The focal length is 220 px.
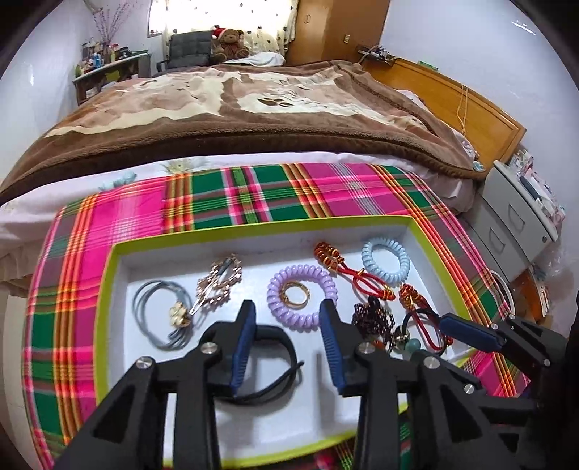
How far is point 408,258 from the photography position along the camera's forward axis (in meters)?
0.199

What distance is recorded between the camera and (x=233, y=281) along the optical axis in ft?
0.543

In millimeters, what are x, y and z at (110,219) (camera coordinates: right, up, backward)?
(-189, 32, -183)

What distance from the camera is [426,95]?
38.14 inches

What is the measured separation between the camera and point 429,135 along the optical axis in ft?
2.060

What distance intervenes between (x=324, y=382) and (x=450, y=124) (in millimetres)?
1453

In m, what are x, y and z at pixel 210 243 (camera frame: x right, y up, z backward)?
(-0.058, 0.004, -0.163)

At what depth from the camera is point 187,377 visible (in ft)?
0.199

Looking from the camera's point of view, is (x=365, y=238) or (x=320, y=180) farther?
(x=320, y=180)

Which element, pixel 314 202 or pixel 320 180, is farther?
pixel 320 180

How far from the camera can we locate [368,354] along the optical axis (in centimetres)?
7.3

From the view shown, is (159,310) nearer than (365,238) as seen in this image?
Yes

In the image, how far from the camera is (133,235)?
0.584 ft

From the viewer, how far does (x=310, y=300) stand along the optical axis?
167mm

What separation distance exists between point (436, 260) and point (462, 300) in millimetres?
48

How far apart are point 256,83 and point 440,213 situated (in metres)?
1.034

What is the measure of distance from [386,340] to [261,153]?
0.356 metres
